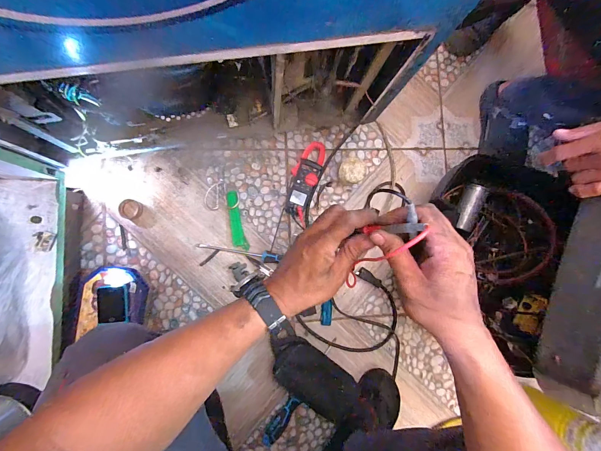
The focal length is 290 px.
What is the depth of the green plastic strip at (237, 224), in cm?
65.1
